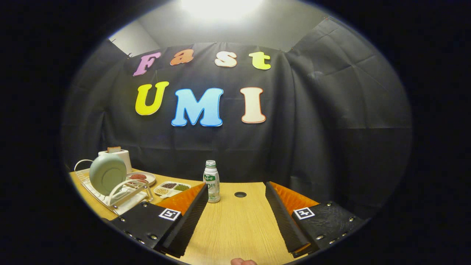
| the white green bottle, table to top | 197 mm |
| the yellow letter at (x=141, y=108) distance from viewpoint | 664 mm |
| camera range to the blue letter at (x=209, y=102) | 750 mm |
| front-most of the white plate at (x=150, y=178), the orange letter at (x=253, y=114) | The white plate |
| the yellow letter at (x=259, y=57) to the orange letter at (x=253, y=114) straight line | 625 mm |
